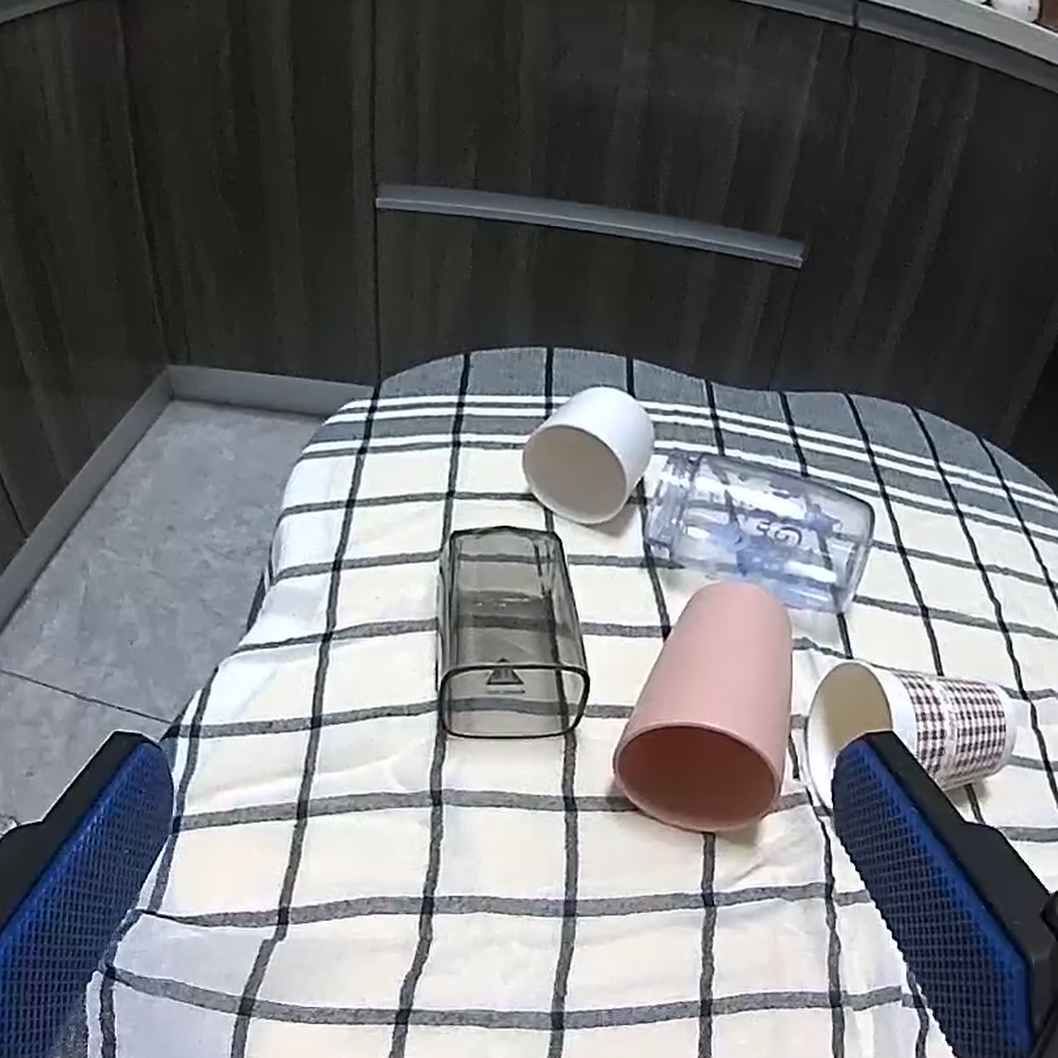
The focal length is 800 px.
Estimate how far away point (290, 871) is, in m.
0.308
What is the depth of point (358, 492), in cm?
49.3
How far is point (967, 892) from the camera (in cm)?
7.1
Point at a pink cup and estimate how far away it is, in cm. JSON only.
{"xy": [705, 722], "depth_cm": 30.0}
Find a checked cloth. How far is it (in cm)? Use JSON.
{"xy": [578, 995], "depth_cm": 27.7}
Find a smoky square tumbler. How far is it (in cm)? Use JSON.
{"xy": [508, 651], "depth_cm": 40.6}
